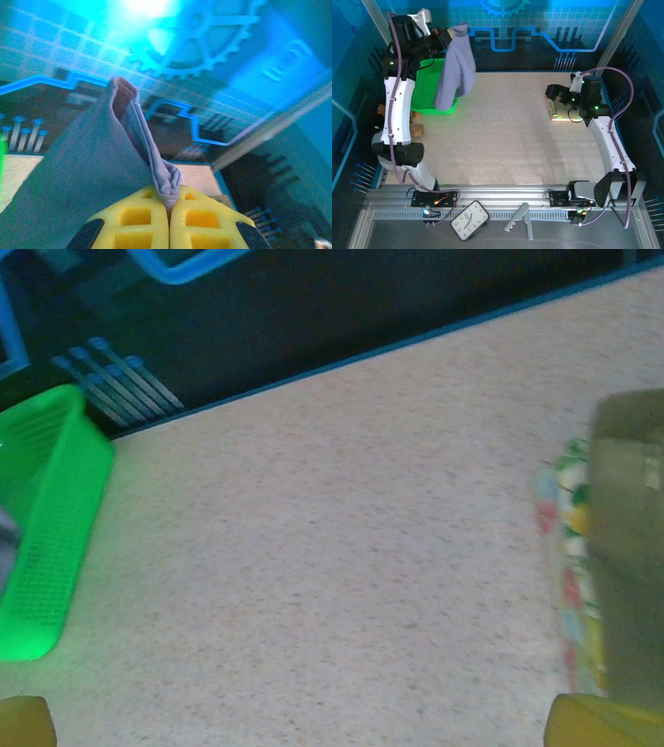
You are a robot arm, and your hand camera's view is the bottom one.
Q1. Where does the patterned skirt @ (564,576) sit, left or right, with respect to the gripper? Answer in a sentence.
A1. In this image, the patterned skirt @ (564,576) sits on the gripper's right.

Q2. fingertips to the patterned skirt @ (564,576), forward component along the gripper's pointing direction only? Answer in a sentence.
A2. The gripper's remaining advance to be level with the patterned skirt @ (564,576) is 0.199 meters.

